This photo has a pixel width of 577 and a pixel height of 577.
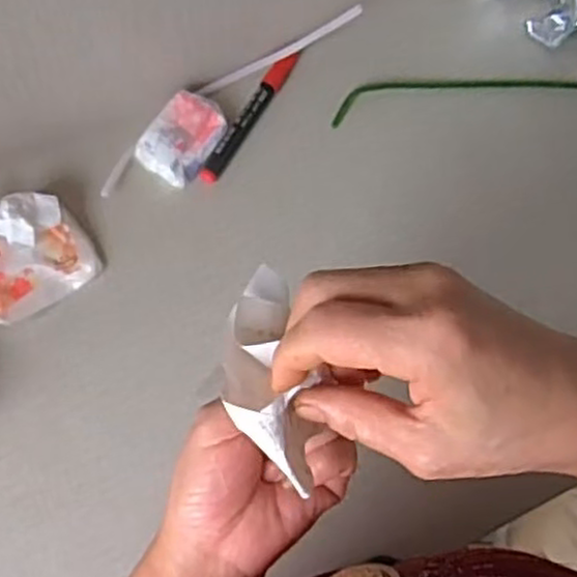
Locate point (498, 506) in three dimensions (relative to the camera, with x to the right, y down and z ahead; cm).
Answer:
(17.2, 17.9, 63.0)

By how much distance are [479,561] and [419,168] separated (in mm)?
420

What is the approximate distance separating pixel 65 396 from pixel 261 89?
0.31 meters

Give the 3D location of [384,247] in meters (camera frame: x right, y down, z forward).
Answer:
(0.082, -0.035, 0.655)

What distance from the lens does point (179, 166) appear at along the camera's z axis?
63.7cm

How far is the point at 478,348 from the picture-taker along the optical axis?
0.26 meters

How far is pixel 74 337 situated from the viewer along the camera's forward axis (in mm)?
615

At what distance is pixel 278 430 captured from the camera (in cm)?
29.8

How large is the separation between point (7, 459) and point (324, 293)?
40.1 centimetres

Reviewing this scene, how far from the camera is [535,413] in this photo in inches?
10.68

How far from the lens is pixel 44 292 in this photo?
606mm

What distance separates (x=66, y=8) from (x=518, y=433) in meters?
0.42

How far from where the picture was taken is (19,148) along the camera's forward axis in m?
0.63

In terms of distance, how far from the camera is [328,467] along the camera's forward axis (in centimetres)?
35.7

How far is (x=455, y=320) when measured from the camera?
26.1cm

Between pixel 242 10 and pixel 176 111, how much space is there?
3.84 inches

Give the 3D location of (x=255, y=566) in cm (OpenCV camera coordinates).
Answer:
(-1.5, 12.9, 35.4)

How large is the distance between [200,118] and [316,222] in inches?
5.14
